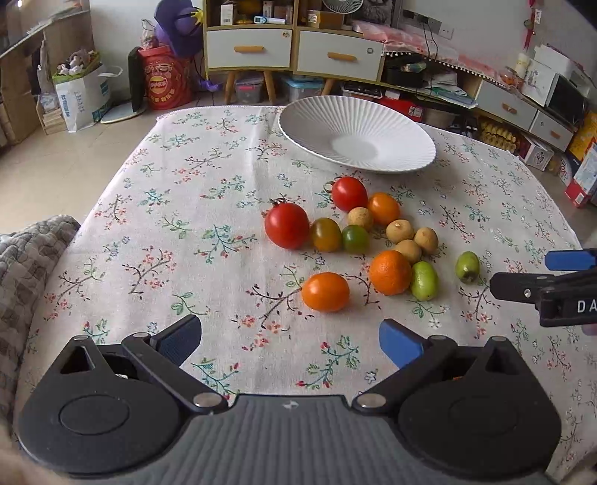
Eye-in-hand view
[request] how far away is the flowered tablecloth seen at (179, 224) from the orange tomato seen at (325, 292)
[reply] Close to 15.6 centimeters.
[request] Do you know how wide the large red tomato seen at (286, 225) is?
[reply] Around 3.8 centimeters across.
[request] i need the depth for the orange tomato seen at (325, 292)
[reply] The depth is 19.5 centimeters.
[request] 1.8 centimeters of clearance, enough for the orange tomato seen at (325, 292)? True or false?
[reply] False.
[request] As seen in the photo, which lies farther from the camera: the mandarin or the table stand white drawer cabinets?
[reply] The table stand white drawer cabinets.
